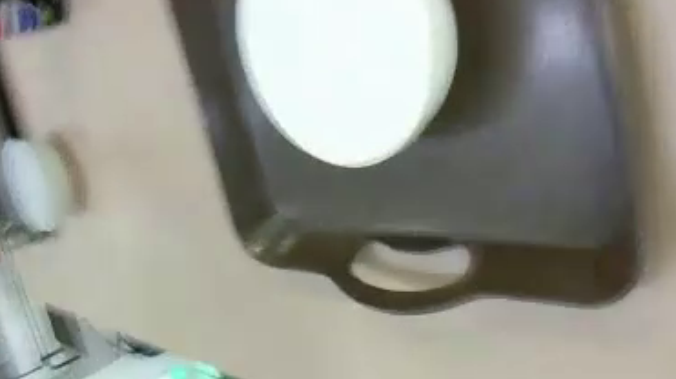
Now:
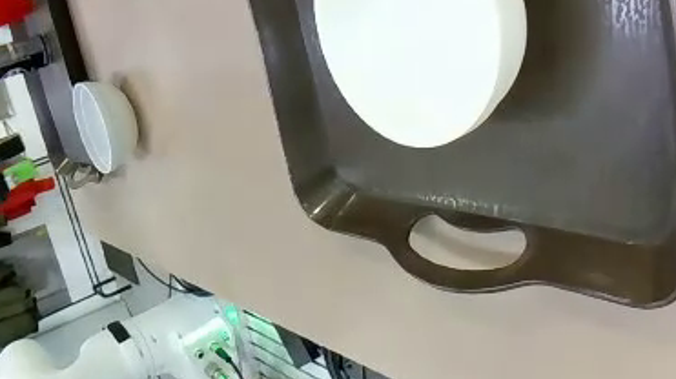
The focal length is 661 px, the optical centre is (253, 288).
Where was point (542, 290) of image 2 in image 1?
[488, 304]
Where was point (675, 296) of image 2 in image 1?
[622, 293]
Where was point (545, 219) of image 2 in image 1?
[487, 233]
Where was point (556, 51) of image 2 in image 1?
[487, 63]
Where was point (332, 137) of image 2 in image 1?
[268, 175]
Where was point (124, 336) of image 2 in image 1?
out of view
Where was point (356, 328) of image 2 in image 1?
[304, 369]
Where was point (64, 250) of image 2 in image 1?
[7, 323]
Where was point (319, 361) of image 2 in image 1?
out of view
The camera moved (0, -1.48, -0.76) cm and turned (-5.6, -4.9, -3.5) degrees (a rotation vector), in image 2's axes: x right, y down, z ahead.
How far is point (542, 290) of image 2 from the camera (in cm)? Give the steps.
Same point in image 1: (488, 304)
Lens distortion: too large to triangulate
Estimated depth: about 33.2 cm
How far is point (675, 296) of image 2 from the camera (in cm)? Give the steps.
Same point in image 1: (622, 293)
Lens distortion: too large to triangulate
Estimated depth: about 23.0 cm
